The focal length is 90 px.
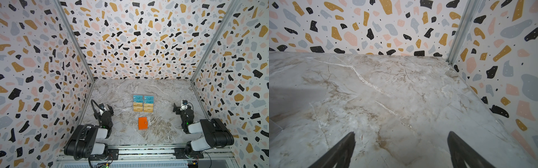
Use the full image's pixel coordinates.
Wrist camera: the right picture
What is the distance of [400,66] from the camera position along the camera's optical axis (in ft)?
1.302

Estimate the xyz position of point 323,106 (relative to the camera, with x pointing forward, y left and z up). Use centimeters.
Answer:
(22.7, 18.9, -5.2)

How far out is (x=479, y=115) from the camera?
0.788 feet

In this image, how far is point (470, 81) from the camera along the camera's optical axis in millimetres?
395

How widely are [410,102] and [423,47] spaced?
320 millimetres

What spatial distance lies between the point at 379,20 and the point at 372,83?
268mm

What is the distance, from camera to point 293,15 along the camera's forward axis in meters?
0.370

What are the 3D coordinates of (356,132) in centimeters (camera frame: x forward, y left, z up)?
(18.9, 9.1, -9.1)

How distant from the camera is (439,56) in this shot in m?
0.499

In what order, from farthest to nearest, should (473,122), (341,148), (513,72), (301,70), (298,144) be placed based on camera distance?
(301,70), (513,72), (473,122), (298,144), (341,148)

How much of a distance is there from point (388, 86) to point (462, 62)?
376mm

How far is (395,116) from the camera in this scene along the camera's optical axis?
220 mm

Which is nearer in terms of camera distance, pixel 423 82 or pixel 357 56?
pixel 423 82

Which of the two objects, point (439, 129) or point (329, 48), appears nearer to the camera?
point (439, 129)

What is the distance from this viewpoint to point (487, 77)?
0.326 m

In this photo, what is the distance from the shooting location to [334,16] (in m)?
0.381

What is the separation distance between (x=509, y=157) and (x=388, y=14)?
518 millimetres
